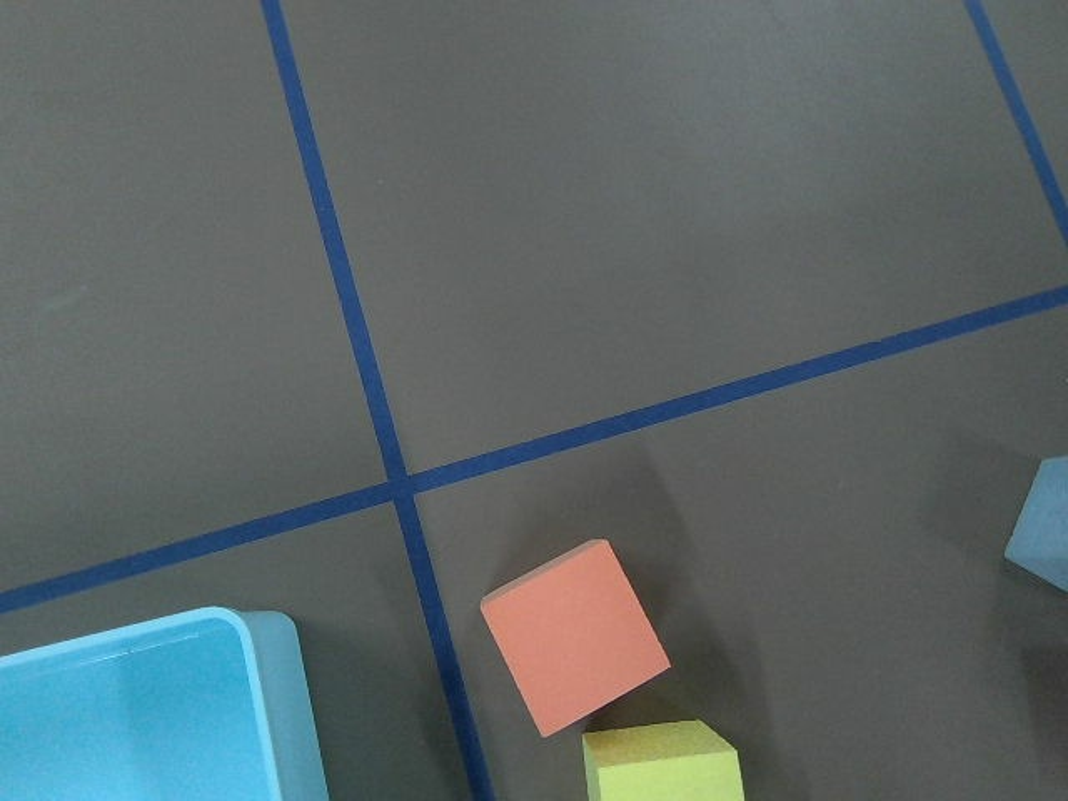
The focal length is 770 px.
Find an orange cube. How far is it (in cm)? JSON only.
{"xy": [569, 624], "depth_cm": 33.3}
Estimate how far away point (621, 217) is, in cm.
42.6
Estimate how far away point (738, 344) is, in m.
0.418
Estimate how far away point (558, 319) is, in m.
0.415
